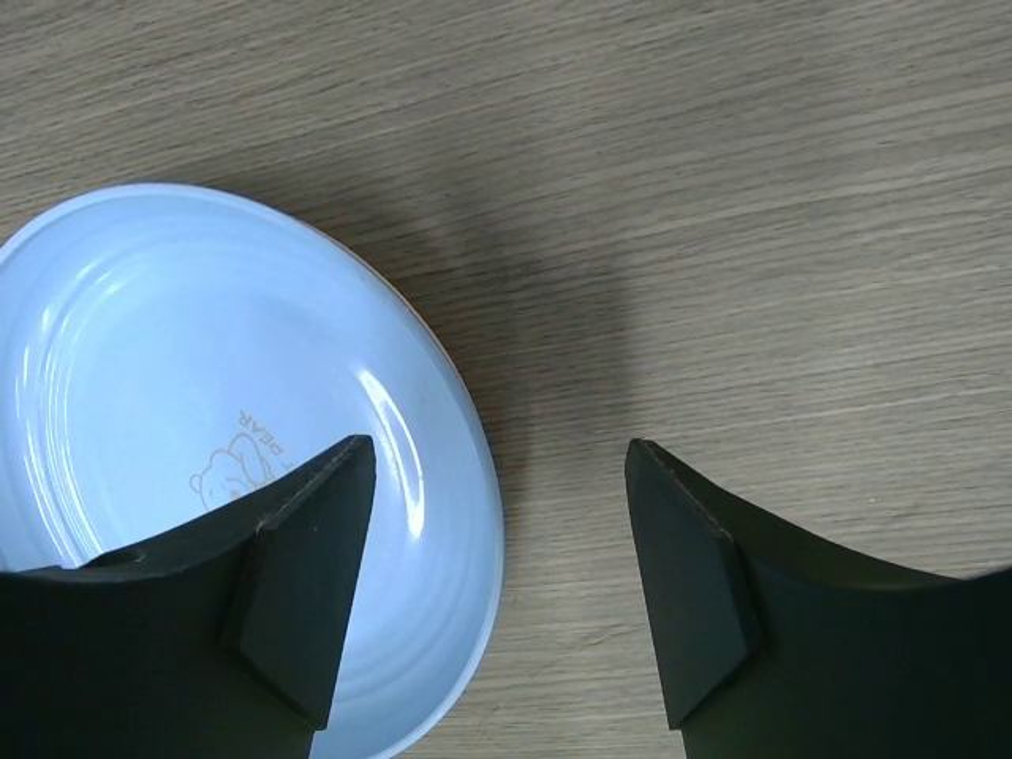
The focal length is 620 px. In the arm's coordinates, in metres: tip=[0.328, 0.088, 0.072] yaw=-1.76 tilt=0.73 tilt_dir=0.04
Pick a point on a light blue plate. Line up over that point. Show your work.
Light blue plate: pixel (195, 340)
Going straight down, the gripper lands at: (533, 405)
Offset right in the picture ≈ -0.110 m
Offset up in the picture ≈ 0.020 m
Picture right, in the arm's axes = (cos(yaw), sin(yaw)) = (cos(-1.76), sin(-1.76)) = (-0.188, -0.982)
Picture up, in the arm's axes = (-sin(yaw), cos(yaw)) = (0.982, -0.188)
Move = offset right * picture right + offset up * picture up = -0.110 * (-0.188, -0.982) + 0.020 * (0.982, -0.188) = (0.040, 0.104) m
Goal = tip + move = (0.328, 0.088) + (0.040, 0.104) = (0.368, 0.192) m
Length of the move = sqrt(0.040^2 + 0.104^2) = 0.111 m
Lined up before moving (within 0.02 m)? 0.111 >= 0.02, so no
